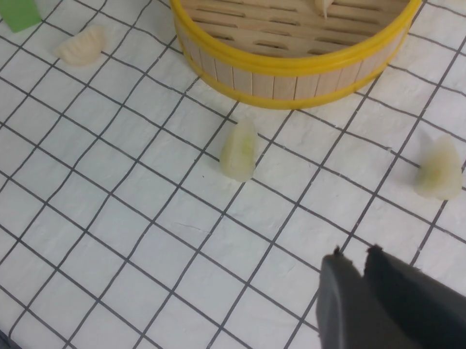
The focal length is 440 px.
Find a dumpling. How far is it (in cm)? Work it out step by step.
Position in the image: (78, 51)
Endpoints: (63, 61), (105, 36)
Apparent size = sqrt((105 - 63)^2 + (61 - 36)^2) = 49 px
Physical size ≈ 5.1 cm
Distance from the camera = focal length * physical size / apparent size = 440 * 5.1 / 49 = 45.8 cm
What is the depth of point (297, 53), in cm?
39.2
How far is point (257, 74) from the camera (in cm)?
36.5
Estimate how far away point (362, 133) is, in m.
0.384
